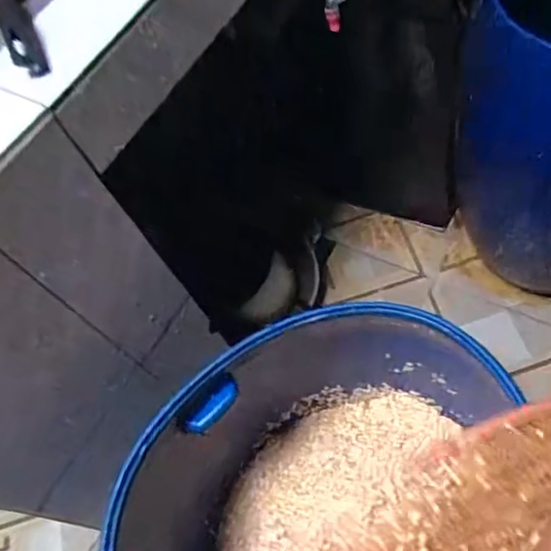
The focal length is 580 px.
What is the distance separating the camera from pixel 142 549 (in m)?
1.028

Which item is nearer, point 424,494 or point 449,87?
point 424,494

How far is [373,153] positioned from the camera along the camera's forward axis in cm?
130.3

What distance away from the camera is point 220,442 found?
1133 millimetres

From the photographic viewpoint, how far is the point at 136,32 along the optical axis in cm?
72.9

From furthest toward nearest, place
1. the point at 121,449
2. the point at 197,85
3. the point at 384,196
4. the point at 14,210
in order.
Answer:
the point at 384,196
the point at 197,85
the point at 121,449
the point at 14,210

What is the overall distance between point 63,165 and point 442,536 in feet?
2.036

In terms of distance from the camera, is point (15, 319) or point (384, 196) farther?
point (384, 196)

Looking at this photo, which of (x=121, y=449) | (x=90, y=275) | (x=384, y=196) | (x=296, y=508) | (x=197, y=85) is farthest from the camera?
(x=384, y=196)

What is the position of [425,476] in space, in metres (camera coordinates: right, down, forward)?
(0.200, 0.267, 0.724)

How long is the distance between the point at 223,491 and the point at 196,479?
0.058 meters

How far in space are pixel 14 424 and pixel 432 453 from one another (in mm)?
535

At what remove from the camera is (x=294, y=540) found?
3.239 ft

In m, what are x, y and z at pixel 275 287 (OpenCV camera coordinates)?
(0.013, 0.037, 1.480)

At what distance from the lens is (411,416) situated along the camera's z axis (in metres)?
1.046

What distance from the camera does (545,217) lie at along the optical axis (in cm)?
103.6

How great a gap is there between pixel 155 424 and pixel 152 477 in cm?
36.5

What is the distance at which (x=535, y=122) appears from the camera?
0.908 metres

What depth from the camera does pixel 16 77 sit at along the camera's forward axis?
0.672 metres

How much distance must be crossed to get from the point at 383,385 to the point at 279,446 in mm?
244

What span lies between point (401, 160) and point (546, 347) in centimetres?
55.7

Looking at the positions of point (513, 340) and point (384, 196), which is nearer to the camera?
point (513, 340)

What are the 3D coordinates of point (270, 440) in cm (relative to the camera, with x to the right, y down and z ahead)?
(-0.1, 33.5, 115.9)
